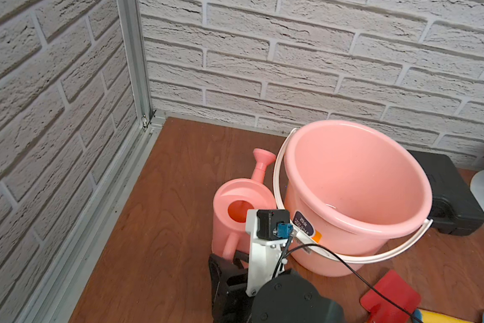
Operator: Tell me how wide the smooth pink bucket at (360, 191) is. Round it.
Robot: Looks like 20 cm.
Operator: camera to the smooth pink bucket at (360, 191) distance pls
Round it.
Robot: 53 cm.
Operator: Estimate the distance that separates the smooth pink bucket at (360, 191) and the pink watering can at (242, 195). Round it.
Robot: Around 23 cm.
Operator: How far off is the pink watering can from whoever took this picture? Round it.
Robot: Roughly 44 cm.
